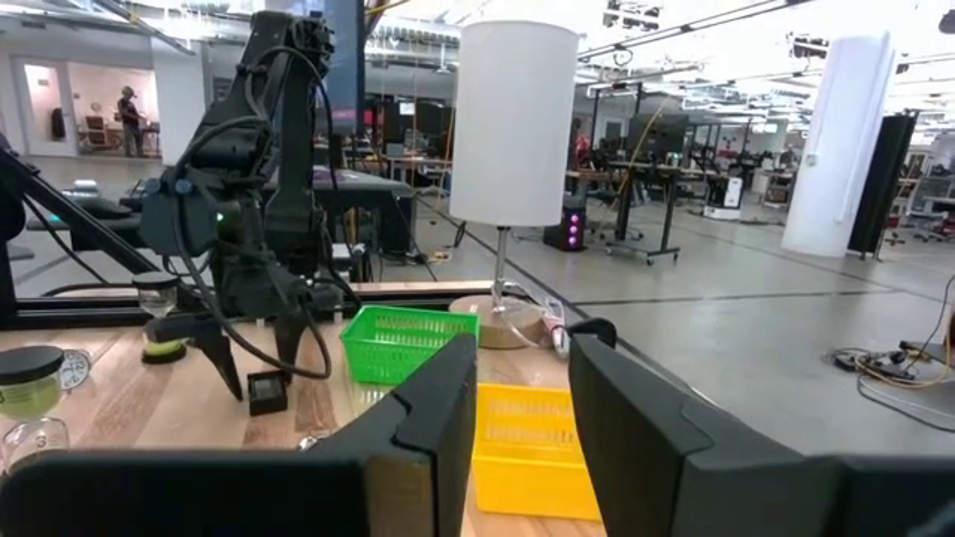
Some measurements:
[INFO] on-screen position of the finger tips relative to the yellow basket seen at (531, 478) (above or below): Above.
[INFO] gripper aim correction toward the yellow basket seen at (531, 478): Right by 1.1 inches and down by 8.2 inches.
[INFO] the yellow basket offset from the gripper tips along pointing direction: 7.2 inches.
